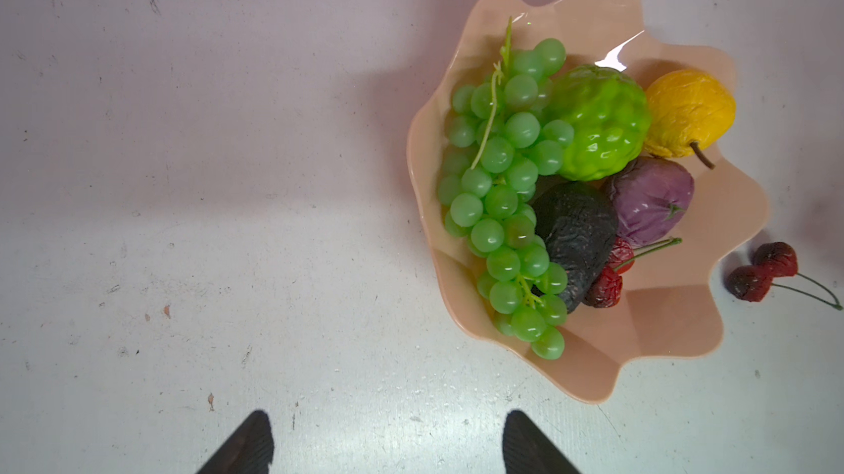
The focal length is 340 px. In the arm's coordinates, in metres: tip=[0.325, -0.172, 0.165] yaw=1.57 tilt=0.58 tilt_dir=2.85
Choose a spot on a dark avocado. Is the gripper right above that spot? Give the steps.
Dark avocado: at (577, 218)
Going straight down, the gripper lands at: (341, 335)
Error right in the picture ≈ 0.145 m
Error up in the picture ≈ 0.074 m
Picture right, in the arm's axes = (cos(yaw), sin(yaw)) = (cos(1.57), sin(1.57)) = (0.001, 1.000)
Picture up, in the arm's axes = (-sin(yaw), cos(yaw)) = (-1.000, 0.001)
Move = error right × picture right + error up × picture up = 0.145 × (0.001, 1.000) + 0.074 × (-1.000, 0.001) = (-0.074, 0.145) m
Target = tip + move = (0.325, -0.172) + (-0.074, 0.145) = (0.251, -0.027) m
Length of the move = √((-0.074)² + 0.145²) = 0.163 m
Lined up (within 0.02 m)? 0.163 ≥ 0.02, so no
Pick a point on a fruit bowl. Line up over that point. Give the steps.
Fruit bowl: at (664, 319)
Going straight down, the gripper lands at: (341, 335)
Error right in the picture ≈ 0.220 m
Error up in the picture ≈ 0.011 m
Picture right, in the arm's axes = (cos(yaw), sin(yaw)) = (cos(1.57), sin(1.57)) = (0.001, 1.000)
Picture up, in the arm's axes = (-sin(yaw), cos(yaw)) = (-1.000, 0.001)
Move = error right × picture right + error up × picture up = 0.220 × (0.001, 1.000) + 0.011 × (-1.000, 0.001) = (-0.011, 0.220) m
Target = tip + move = (0.325, -0.172) + (-0.011, 0.220) = (0.314, 0.048) m
Length of the move = √((-0.011)² + 0.220²) = 0.220 m
Lined up before moving (within 0.02 m)? 0.220 ≥ 0.02, so no
